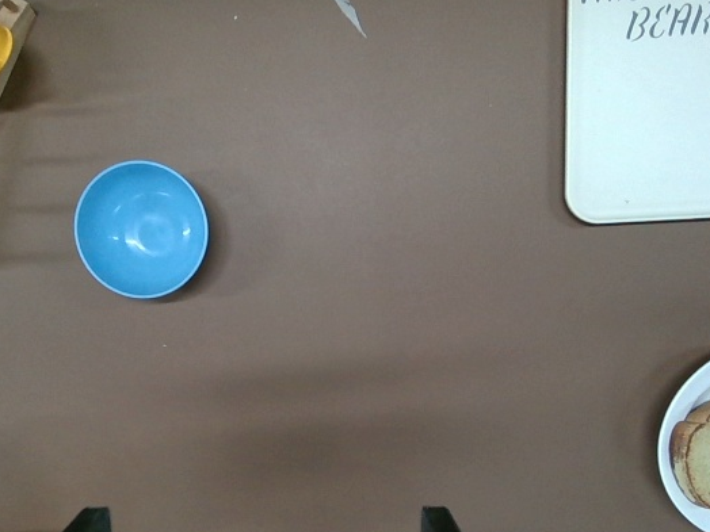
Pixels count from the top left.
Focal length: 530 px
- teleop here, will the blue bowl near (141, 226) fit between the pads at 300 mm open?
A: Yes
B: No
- A
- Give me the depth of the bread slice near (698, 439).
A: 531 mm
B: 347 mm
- A
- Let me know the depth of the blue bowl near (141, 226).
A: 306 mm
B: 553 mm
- B
